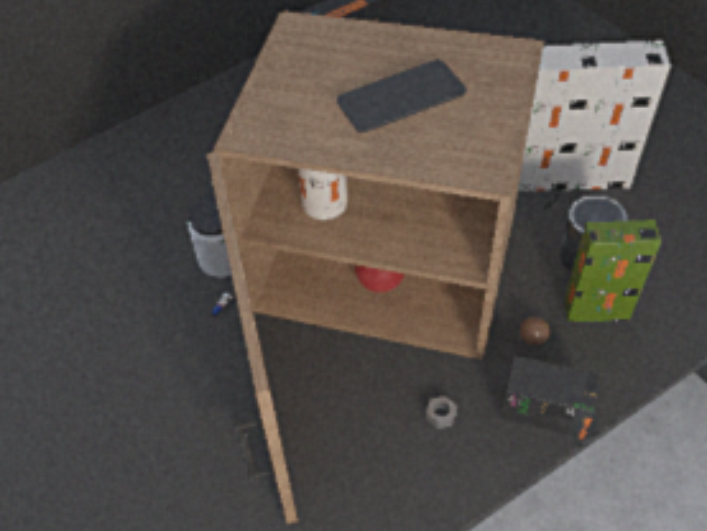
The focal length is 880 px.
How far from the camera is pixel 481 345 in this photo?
132.9 centimetres

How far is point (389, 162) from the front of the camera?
110.7cm

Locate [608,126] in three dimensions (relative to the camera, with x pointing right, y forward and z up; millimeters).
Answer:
(402, 1446, 220)

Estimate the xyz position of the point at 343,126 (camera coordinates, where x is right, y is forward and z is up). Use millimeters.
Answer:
(-15, 1149, 181)

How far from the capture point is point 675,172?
1.579 metres

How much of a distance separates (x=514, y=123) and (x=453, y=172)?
11.4cm

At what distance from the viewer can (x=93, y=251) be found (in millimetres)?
1512

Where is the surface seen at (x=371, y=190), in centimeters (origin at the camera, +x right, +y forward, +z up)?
(2.5, 132.2, 11.2)

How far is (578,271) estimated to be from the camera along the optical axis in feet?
4.332

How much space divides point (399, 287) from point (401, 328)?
7.9 cm

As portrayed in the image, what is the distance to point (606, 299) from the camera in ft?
4.429

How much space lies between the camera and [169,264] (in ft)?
4.888

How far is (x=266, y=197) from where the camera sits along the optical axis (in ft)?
4.330

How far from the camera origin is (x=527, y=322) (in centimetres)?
135.2

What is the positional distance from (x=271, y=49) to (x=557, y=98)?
456mm
